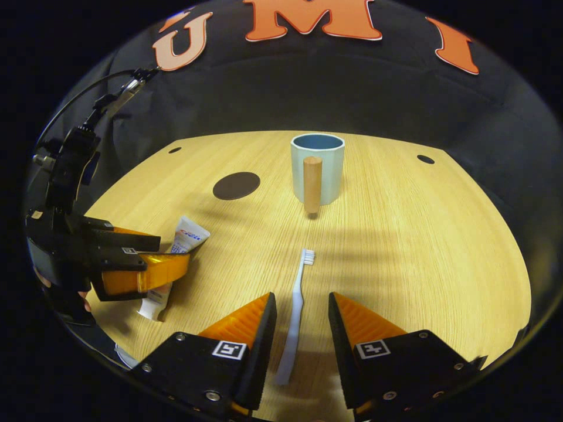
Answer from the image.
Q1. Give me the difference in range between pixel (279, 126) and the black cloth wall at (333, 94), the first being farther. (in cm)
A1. ~14.0 cm

